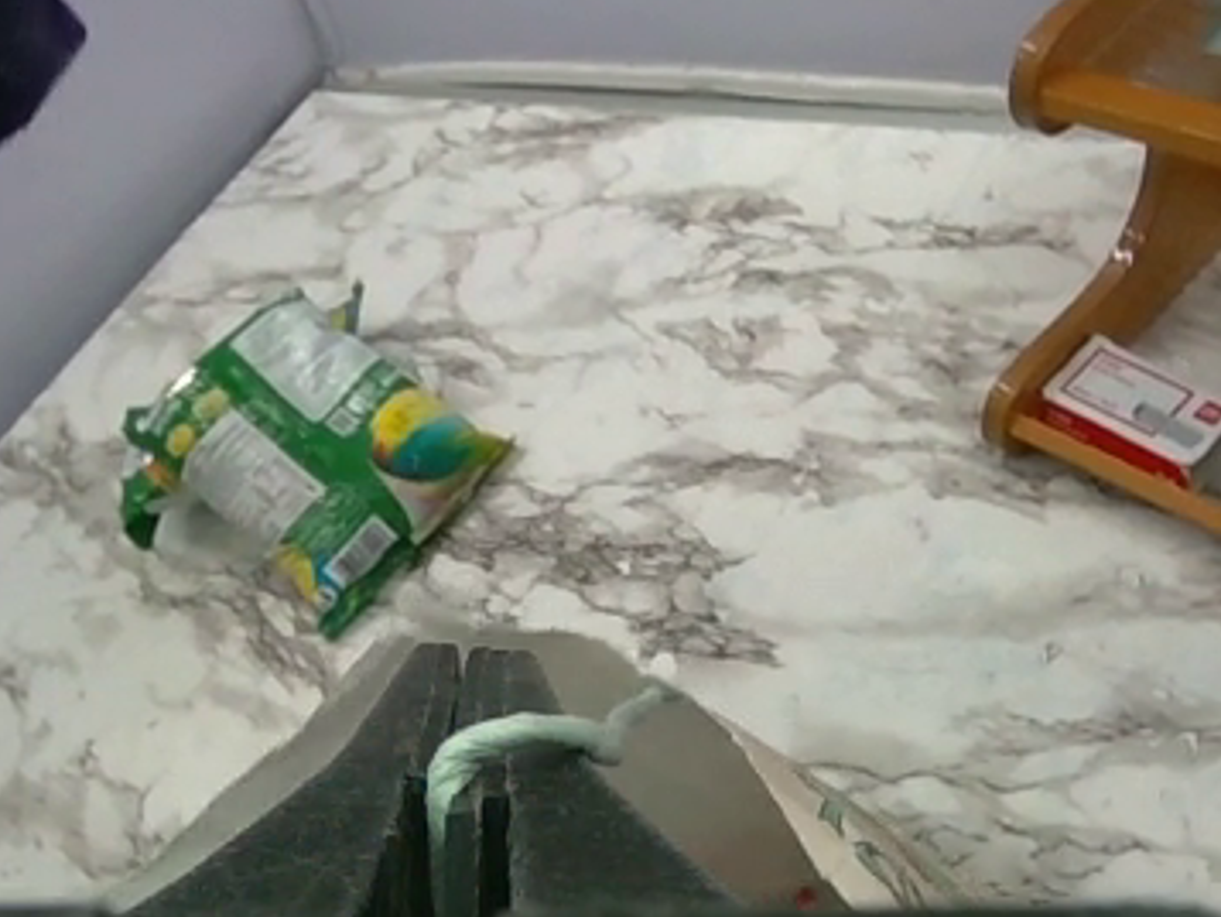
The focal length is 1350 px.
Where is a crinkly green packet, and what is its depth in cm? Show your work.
Pixel: (299, 432)
Endpoints: (196, 363), (399, 571)
Apparent size = sqrt((399 - 196)^2 + (571 - 363)^2) = 291 px
Actual size ≈ 14.0 cm
Depth = focal length * actual size / apparent size = 1350 * 14.0 / 291 = 64.9 cm
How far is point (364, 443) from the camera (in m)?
0.647
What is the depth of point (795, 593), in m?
0.559
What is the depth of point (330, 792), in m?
0.100
